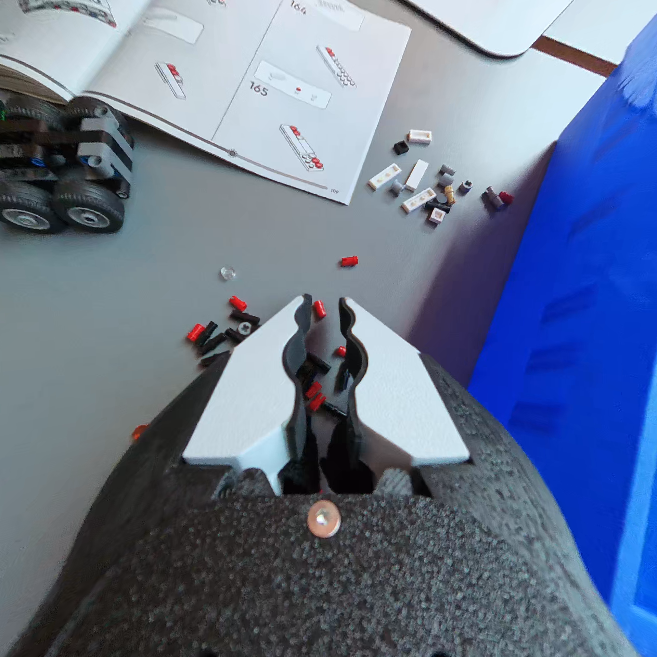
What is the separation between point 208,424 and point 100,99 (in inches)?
8.76

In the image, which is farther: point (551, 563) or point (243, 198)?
point (243, 198)

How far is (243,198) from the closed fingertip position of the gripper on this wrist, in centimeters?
9.4

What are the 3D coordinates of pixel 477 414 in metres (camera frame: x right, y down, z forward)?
(0.040, 0.023, 0.073)

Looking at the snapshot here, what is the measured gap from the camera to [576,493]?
6.8cm

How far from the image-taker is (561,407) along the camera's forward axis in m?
0.086

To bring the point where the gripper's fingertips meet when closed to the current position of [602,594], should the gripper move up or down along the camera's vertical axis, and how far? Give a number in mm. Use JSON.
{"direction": "down", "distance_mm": 67}

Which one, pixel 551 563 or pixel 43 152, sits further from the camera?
pixel 43 152

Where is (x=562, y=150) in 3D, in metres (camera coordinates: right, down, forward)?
(0.161, -0.123, 0.190)

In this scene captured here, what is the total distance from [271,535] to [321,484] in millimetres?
108

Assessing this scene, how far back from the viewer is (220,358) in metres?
0.093

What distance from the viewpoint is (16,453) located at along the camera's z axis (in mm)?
139

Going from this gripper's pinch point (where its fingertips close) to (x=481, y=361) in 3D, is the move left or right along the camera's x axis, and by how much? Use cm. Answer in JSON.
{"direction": "right", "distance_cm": 9.0}

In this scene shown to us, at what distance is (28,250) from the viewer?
0.537 feet

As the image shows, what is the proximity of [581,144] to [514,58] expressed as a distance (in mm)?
131

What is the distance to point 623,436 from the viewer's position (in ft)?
0.209

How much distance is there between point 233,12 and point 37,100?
0.142 metres

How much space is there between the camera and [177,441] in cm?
6.7

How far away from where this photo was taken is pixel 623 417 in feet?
0.216

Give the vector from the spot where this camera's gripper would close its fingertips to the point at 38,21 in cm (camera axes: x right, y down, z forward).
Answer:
(-18.6, -18.2, 2.5)

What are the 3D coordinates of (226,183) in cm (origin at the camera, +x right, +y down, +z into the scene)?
(-6.8, -9.6, 18.3)

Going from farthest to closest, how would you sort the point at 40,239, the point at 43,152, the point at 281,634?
the point at 40,239, the point at 43,152, the point at 281,634

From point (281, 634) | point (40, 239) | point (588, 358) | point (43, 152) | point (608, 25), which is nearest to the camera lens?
point (281, 634)

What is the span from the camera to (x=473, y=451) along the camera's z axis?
0.211ft

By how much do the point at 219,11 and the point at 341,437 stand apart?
297 millimetres

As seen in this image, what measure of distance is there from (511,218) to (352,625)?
0.752ft

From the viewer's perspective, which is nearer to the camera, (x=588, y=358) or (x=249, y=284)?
(x=588, y=358)
